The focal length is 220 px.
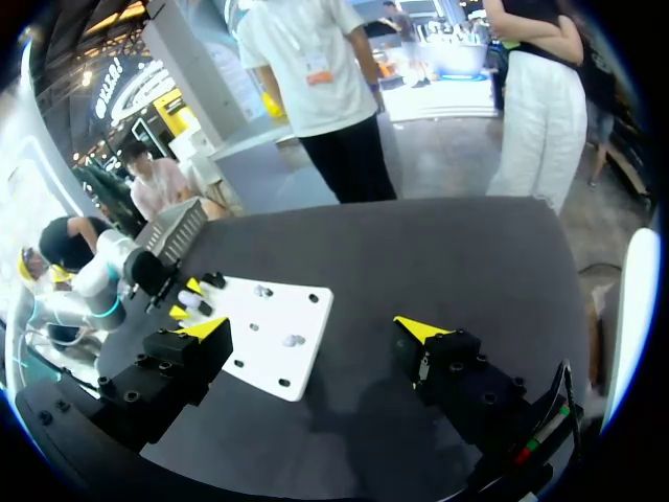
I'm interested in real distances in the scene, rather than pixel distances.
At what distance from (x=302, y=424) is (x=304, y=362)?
8.1cm

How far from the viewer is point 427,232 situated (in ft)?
1.00

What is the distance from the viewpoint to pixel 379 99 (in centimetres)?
77.5

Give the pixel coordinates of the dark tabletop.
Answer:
(450, 263)

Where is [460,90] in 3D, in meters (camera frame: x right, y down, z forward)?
(2.047, -2.286, 2.194)

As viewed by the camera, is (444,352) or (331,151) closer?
(444,352)

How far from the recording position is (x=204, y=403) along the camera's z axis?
0.24 metres

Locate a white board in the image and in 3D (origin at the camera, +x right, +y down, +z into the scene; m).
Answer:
(256, 350), at (-0.092, 0.148, 0.275)

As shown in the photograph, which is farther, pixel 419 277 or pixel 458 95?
pixel 458 95

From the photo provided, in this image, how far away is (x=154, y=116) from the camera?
2475 mm

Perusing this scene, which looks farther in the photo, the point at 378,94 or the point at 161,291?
the point at 378,94

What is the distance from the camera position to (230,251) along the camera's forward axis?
1.534ft

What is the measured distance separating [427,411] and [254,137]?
4.508ft

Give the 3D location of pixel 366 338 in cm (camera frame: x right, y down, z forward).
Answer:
(5.2, 11.1, 24.2)

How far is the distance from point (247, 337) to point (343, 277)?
16.9 cm

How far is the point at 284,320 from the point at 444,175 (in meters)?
1.60

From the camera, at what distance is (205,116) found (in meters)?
1.93

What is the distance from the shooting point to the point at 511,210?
25.4 centimetres

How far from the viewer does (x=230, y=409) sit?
0.745 ft

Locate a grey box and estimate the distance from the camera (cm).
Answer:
(172,233), 50.0 cm
